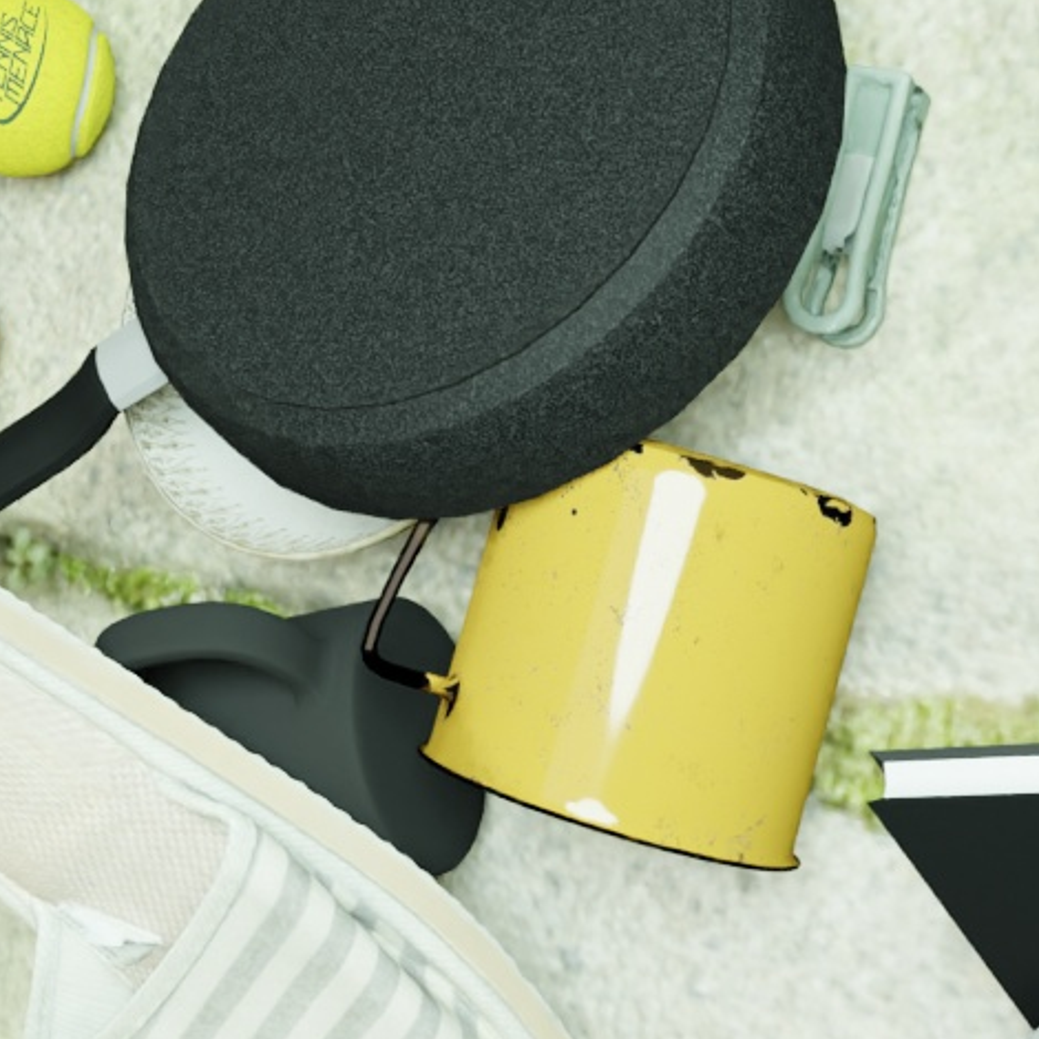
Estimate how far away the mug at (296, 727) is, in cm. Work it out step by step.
Endpoints: (116, 621), (468, 855)
Actual size ≈ 11.9 cm
Size in the image = √((468 - 116)² + (855 - 621)²) = 423 px
Focal length ≈ 2030 px
Depth = focal length × actual size / size in the image = 2030 × 11.9 / 423 = 57.1 cm
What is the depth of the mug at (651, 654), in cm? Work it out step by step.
Endpoints: (466, 605), (836, 696)
Actual size ≈ 9.8 cm
Size in the image = √((836 - 466)² + (696 - 605)²) = 381 px
Depth = focal length × actual size / size in the image = 2030 × 9.8 / 381 = 52.2 cm
